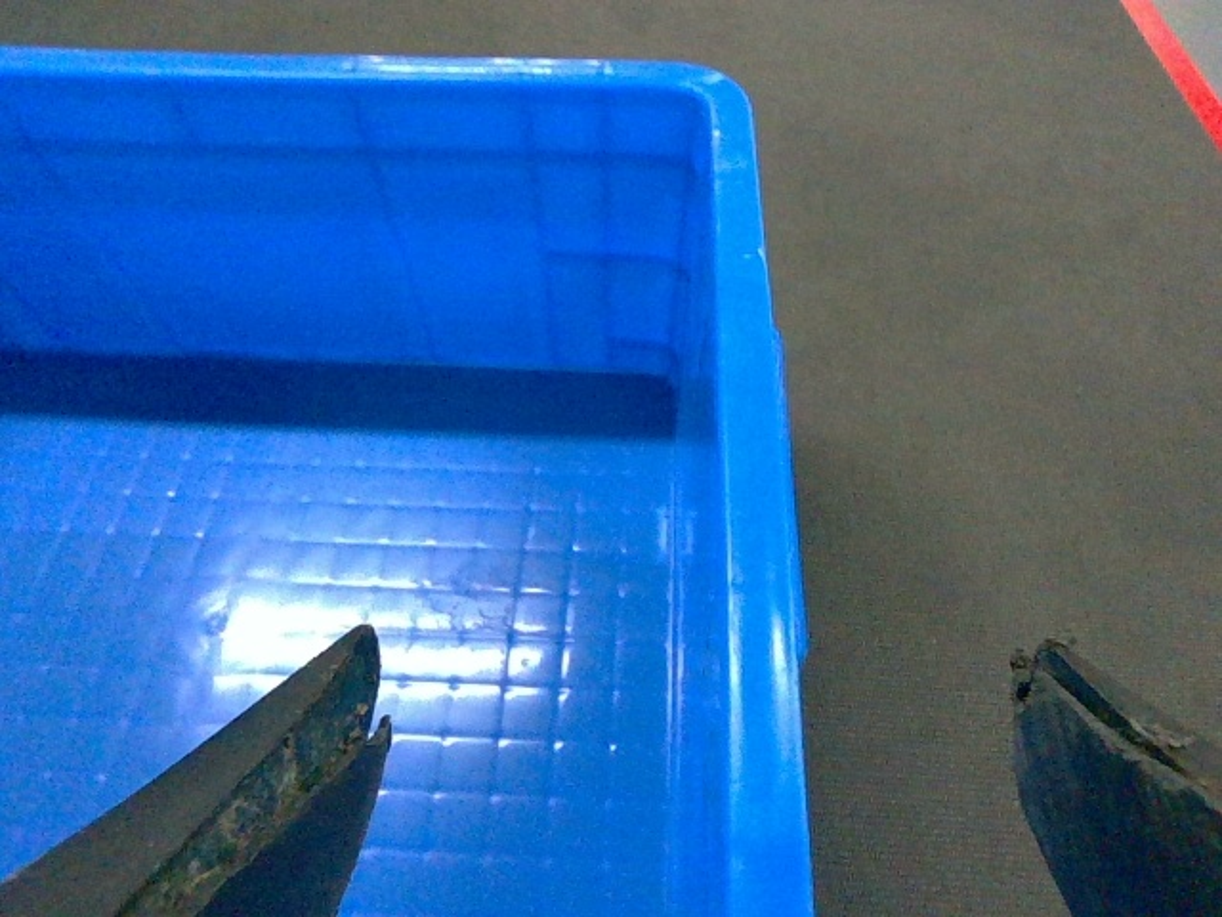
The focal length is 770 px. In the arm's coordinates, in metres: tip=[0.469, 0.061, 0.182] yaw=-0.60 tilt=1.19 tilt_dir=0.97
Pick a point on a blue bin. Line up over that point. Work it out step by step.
Blue bin: pixel (396, 344)
Spot straight below the gripper: (656, 912)
Offset right in the image ≈ -0.134 m
Offset up in the image ≈ 0.250 m
Image right, in the arm's axes = (cos(yaw), sin(yaw)) = (cos(-0.60), sin(-0.60)) = (0.825, -0.565)
Image up, in the arm's axes = (-sin(yaw), cos(yaw)) = (0.565, 0.825)
Move = offset right × image right + offset up × image up = -0.134 × (0.825, -0.565) + 0.250 × (0.565, 0.825) = (0.031, 0.282) m
New position = tip + move = (0.469, 0.061) + (0.031, 0.282) = (0.500, 0.343) m
Length of the move = √(0.031² + 0.282²) = 0.284 m
Lined up already (within 0.02 m)? 0.284 ≥ 0.02, so no
